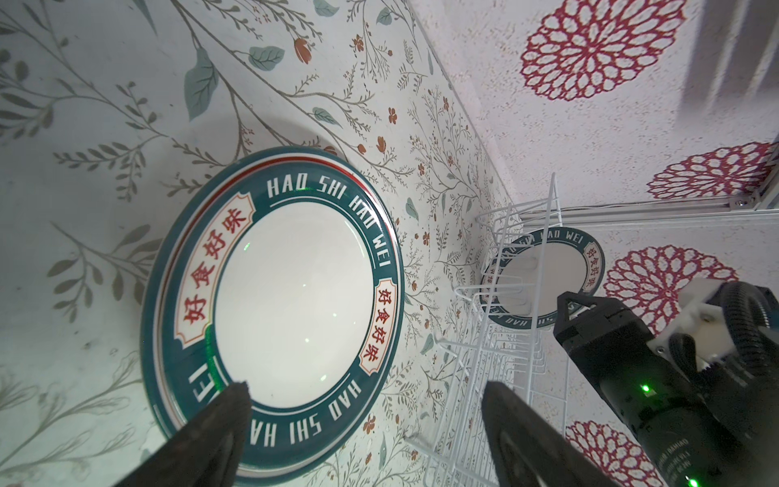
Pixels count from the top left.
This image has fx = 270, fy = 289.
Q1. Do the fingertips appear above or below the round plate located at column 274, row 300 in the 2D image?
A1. Below.

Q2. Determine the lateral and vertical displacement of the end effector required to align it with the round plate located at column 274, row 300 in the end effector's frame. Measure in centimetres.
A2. Left: 6.1 cm, down: 3.0 cm.

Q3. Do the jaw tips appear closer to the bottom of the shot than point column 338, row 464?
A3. No.

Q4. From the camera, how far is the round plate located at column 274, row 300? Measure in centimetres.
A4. 18.8 cm.

